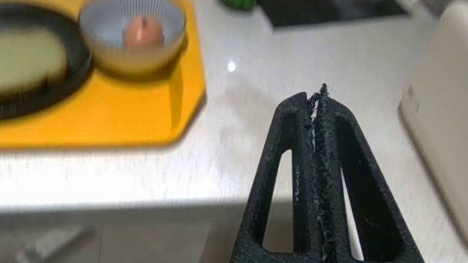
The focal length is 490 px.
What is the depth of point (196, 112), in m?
0.532
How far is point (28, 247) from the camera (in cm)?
125.9
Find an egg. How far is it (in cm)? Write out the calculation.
Position in the image: (144, 30)
Endpoints: (124, 34), (162, 29)
Apparent span = sqrt((162 - 124)^2 + (34 - 29)^2) = 38 px
True span: about 4.2 cm
Depth = focal length * true span / apparent span = 490 * 4.2 / 38 = 54.2 cm
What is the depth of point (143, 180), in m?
0.458
